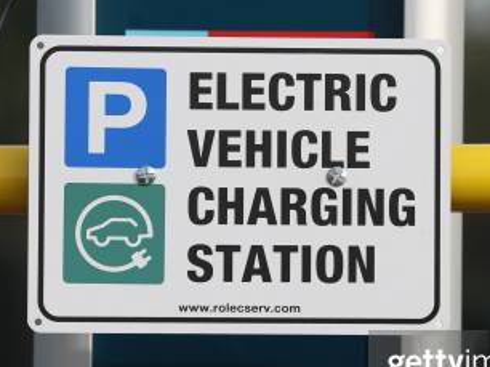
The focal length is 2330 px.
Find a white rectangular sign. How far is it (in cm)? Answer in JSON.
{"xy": [237, 185], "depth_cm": 167.3}
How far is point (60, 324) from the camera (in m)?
1.666
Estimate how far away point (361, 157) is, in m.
1.672
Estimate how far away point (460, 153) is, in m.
1.655
